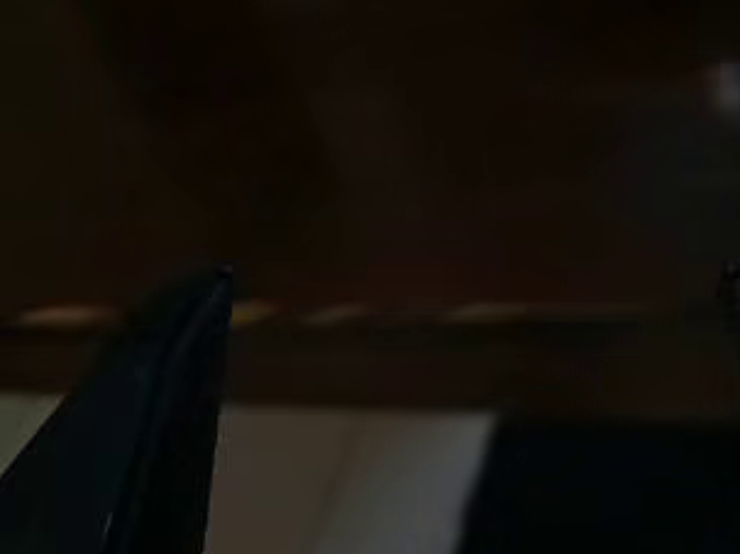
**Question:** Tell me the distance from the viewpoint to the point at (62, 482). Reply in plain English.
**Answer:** The depth of the point at (62, 482) is 76 mm.

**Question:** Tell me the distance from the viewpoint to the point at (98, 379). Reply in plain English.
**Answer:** The depth of the point at (98, 379) is 86 mm.

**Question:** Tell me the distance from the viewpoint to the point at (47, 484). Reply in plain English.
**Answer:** The depth of the point at (47, 484) is 76 mm.

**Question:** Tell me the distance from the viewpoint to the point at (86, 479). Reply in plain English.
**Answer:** The depth of the point at (86, 479) is 76 mm.

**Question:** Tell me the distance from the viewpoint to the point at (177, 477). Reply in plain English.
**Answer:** The depth of the point at (177, 477) is 86 mm.

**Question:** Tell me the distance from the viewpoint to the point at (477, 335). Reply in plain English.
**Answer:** The depth of the point at (477, 335) is 306 mm.

